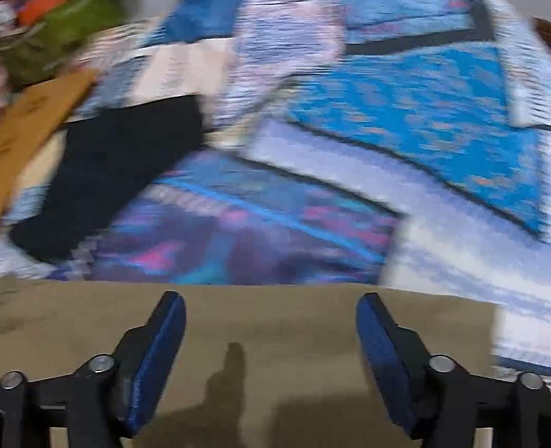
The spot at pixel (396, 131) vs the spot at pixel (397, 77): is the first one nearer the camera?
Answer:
Yes.
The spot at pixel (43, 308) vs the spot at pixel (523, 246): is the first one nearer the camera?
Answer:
Yes.
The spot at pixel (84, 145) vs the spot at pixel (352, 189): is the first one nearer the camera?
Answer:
No.
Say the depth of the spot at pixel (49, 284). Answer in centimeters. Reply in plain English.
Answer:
From where the picture was taken, the spot at pixel (49, 284) is about 19.3 cm away.
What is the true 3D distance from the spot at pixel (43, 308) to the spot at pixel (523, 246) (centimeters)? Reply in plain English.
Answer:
The spot at pixel (43, 308) and the spot at pixel (523, 246) sit about 37.7 cm from each other.
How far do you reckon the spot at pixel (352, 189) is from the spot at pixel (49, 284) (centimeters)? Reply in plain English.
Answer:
distance from the spot at pixel (352, 189) to the spot at pixel (49, 284) is roughly 22.9 cm
